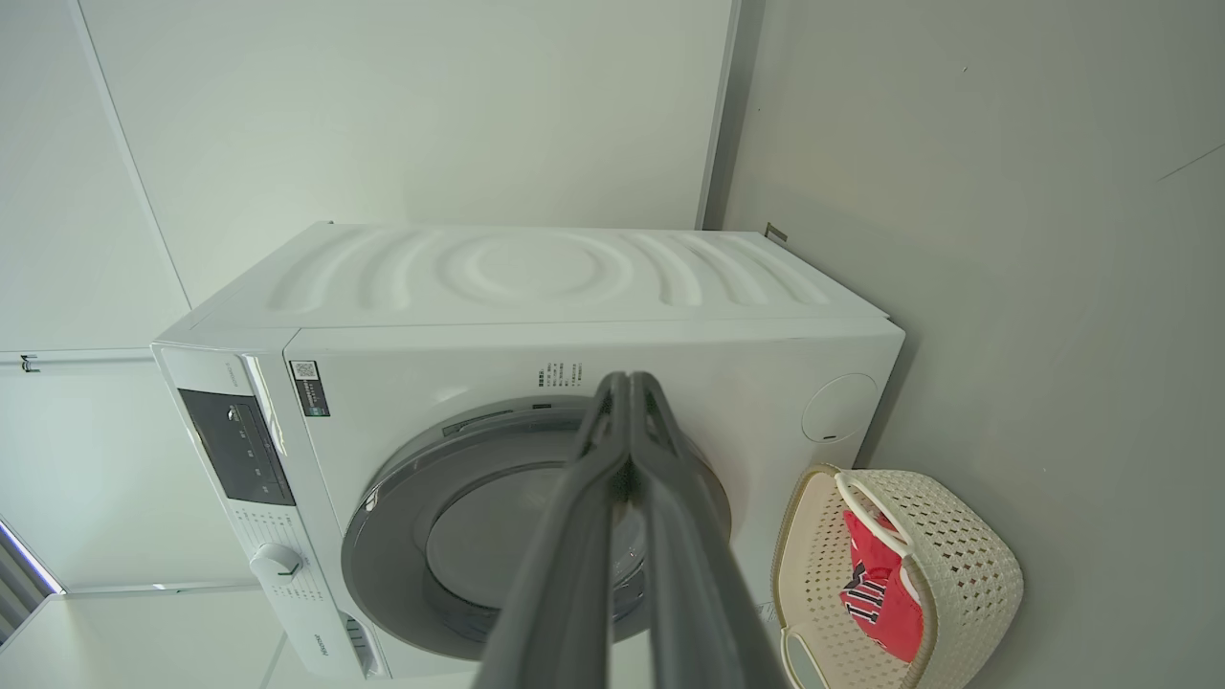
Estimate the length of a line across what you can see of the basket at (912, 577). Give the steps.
Physical size ≈ 29.2 cm
Opposite edges: (773, 577), (1021, 577)
Size in the image = 1021 - 773 = 248 px
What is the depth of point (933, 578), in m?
0.410
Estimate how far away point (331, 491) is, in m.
0.531
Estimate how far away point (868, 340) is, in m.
0.541
